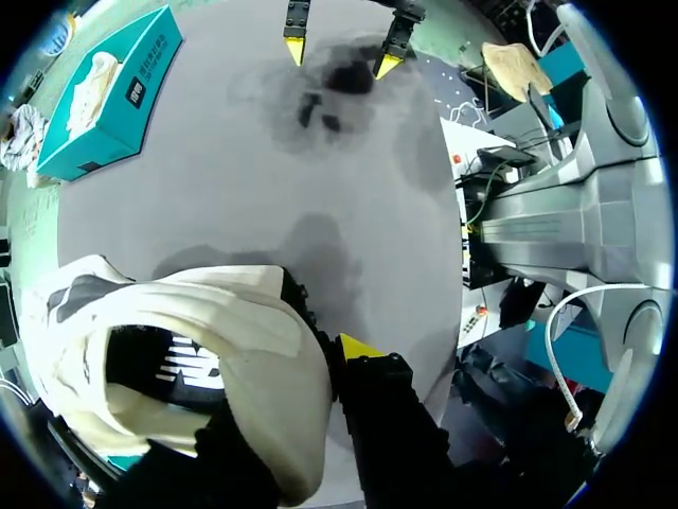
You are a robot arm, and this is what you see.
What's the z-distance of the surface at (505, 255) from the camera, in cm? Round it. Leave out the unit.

58

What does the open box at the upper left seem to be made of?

It seems to be made of cardboard.

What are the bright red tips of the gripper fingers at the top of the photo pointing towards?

Those fingertips are yellow, not red, and they point down towards the grey tabletop.

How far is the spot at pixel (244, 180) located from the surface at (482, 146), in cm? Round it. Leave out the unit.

86

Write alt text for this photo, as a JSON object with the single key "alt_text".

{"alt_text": "Fisheye view of a robot gripper by a white shoe over a grey table, with a teal box and another gripper beyond."}

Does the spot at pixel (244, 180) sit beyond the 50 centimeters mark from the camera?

No.

